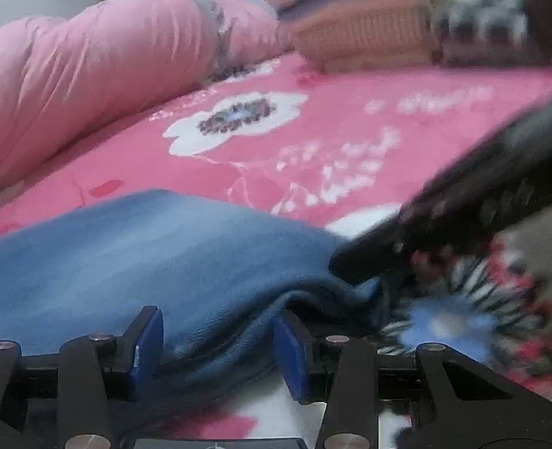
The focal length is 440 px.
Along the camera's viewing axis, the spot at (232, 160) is 49.4 cm out.
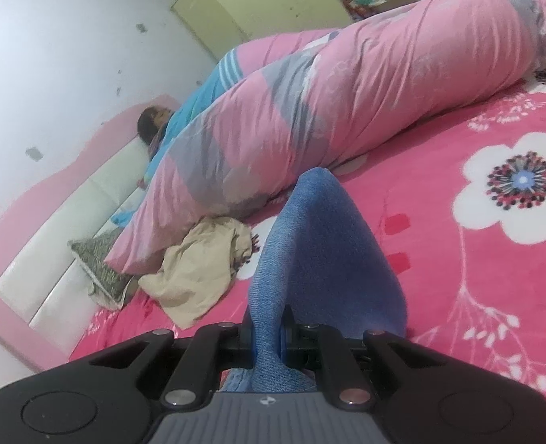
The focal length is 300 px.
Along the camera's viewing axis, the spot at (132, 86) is 146.4 cm out.
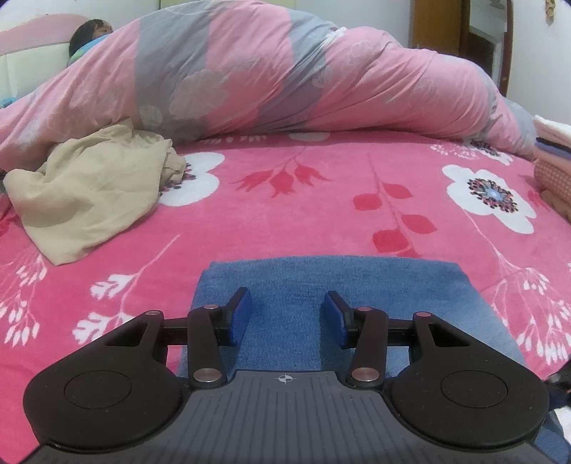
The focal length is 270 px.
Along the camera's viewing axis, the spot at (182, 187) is 38.3 cm out.
